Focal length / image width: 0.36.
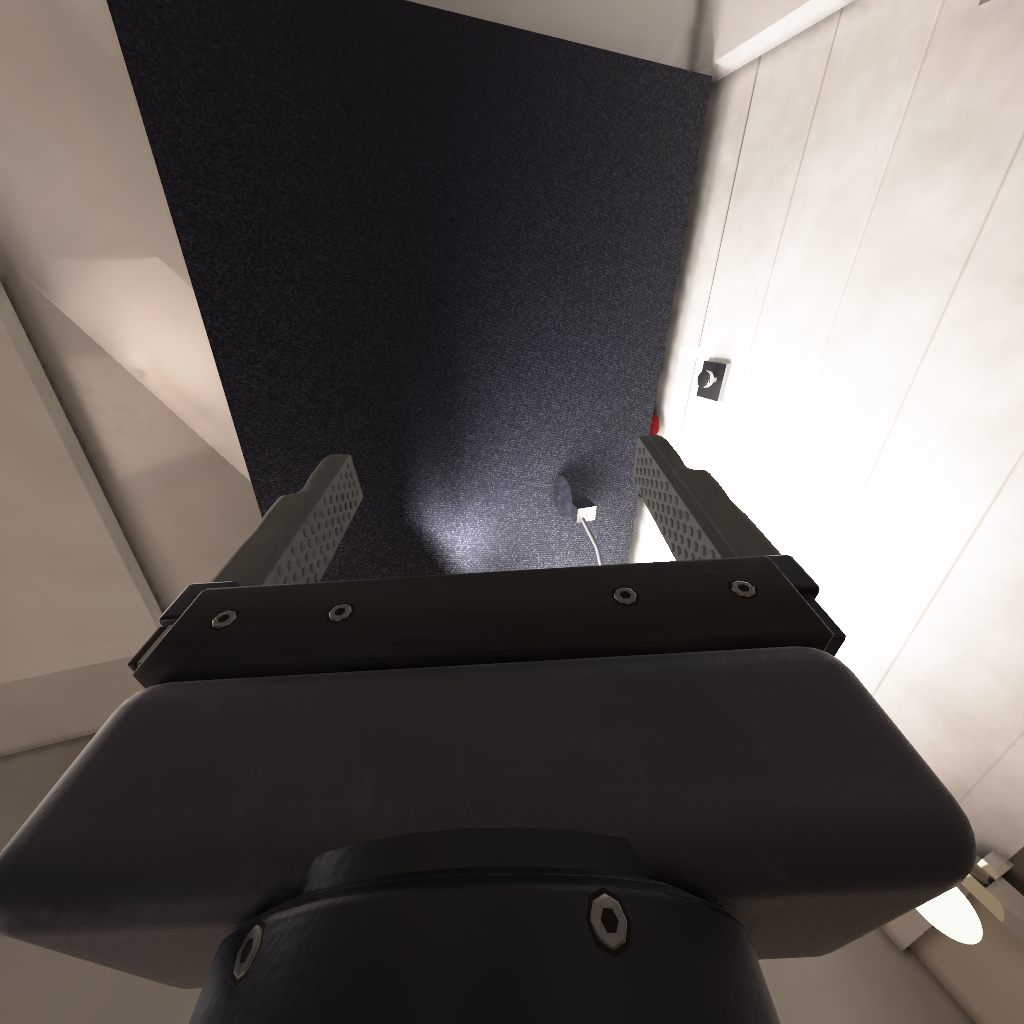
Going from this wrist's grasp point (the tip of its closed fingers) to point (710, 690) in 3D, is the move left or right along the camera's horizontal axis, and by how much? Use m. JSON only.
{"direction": "right", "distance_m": 0.034}

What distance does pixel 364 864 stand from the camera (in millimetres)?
40

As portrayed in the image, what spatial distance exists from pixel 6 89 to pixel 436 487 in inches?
49.04

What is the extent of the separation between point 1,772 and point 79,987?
92.6cm

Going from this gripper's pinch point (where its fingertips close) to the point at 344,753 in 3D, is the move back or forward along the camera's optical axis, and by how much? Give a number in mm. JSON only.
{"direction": "back", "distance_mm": 111}

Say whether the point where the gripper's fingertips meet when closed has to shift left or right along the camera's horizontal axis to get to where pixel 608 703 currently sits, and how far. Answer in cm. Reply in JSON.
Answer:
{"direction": "right", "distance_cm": 2.0}

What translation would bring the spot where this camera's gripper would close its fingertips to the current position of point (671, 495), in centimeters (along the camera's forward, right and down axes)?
(-3.6, 5.6, 1.3)

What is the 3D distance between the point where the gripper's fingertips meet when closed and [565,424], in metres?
1.366

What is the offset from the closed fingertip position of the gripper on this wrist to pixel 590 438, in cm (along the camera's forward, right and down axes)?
(138.1, 30.5, -26.2)

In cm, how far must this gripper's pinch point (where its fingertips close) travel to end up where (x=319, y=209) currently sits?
118.6

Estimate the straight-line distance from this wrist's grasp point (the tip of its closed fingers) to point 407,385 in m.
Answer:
1.173

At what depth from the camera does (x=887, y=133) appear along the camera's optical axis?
2.908 ft

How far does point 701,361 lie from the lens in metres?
1.448

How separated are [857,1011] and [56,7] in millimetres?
2868

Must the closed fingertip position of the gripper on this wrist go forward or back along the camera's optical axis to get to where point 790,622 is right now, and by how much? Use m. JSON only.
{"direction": "back", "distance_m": 0.098}

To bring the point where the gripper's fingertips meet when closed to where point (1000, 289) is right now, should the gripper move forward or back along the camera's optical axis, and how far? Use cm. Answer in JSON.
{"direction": "forward", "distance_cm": 60.4}

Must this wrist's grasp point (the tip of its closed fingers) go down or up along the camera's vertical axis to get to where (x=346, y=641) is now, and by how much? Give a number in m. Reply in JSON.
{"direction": "down", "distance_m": 0.039}

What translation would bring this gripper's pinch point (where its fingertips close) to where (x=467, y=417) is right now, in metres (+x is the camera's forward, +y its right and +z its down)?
(1.179, -0.140, -0.294)

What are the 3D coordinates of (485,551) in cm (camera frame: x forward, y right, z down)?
(160.4, -10.5, 15.6)

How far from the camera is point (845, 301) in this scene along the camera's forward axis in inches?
39.61
